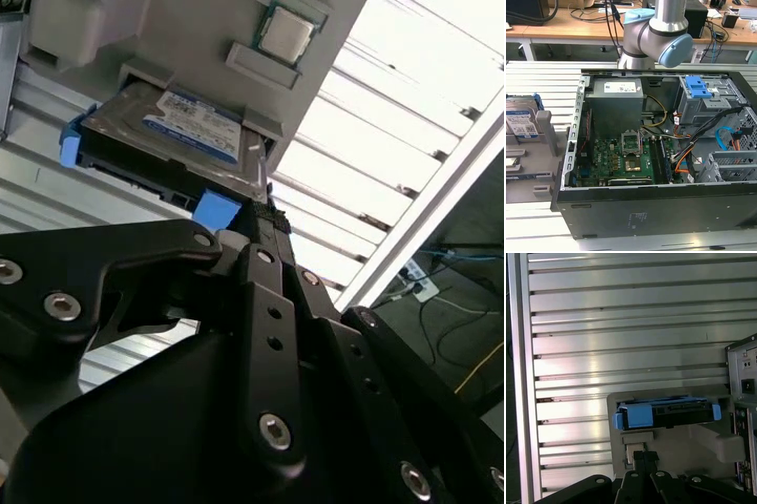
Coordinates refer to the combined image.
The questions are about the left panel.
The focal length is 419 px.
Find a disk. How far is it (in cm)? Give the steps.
Position in the image: (174, 130)
Edge pixels: (84, 120), (264, 165)
Size in the image = √((264 - 84)² + (165 - 120)²) = 186 px
True size ≈ 11.0 cm
Distance from the camera = focal length × true size / size in the image = 419 × 11.0 / 186 = 24.8 cm
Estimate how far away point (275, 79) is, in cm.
31.7
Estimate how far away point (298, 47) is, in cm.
30.3
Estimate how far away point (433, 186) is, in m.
0.372
